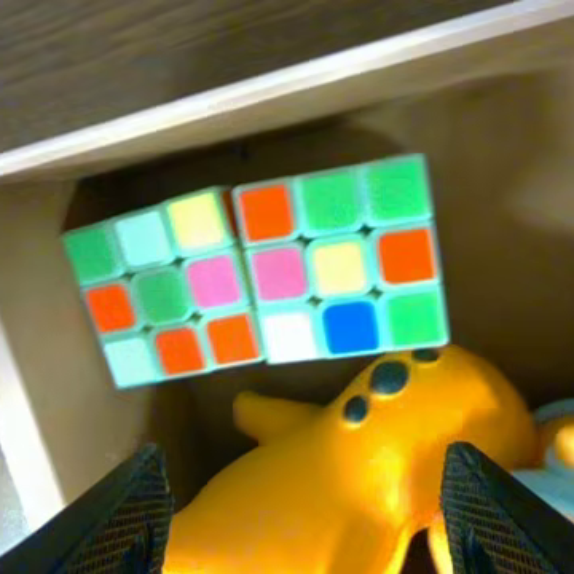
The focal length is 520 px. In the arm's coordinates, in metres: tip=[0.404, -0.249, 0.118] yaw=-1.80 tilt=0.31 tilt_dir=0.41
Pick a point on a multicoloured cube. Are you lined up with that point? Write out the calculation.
Multicoloured cube: pixel (321, 289)
Where the gripper would land: (349, 355)
Gap right in the picture: about -0.009 m
Gap up in the picture: about 0.020 m
Picture right, in the arm's axes = (cos(yaw), sin(yaw)) = (cos(-1.80), sin(-1.80)) = (-0.227, -0.974)
Picture up, in the arm's axes = (-sin(yaw), cos(yaw)) = (0.974, -0.227)
Move = gap right * picture right + gap up * picture up = -0.009 * (-0.227, -0.974) + 0.020 * (0.974, -0.227) = (0.022, 0.004) m
Goal = tip + move = (0.404, -0.249) + (0.022, 0.004) = (0.426, -0.245) m
Distance to move = sqrt(0.022^2 + 0.004^2) = 0.022 m
Lined up (within 0.02 m)? 0.022 >= 0.02, so no
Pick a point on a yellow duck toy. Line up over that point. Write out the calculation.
Yellow duck toy: pixel (318, 507)
Where the gripper would land: (349, 355)
Gap right in the picture: about -0.008 m
Gap up in the picture: about -0.047 m
Picture right, in the arm's axes = (cos(yaw), sin(yaw)) = (cos(-1.80), sin(-1.80)) = (-0.227, -0.974)
Picture up, in the arm's axes = (-sin(yaw), cos(yaw)) = (0.974, -0.227)
Move = gap right * picture right + gap up * picture up = -0.008 * (-0.227, -0.974) + (-0.047) * (0.974, -0.227) = (-0.044, 0.018) m
Goal = tip + move = (0.404, -0.249) + (-0.044, 0.018) = (0.360, -0.231) m
Distance to move = sqrt((-0.044)^2 + 0.018^2) = 0.048 m
Lined up before moving (within 0.02 m)? 0.048 >= 0.02, so no
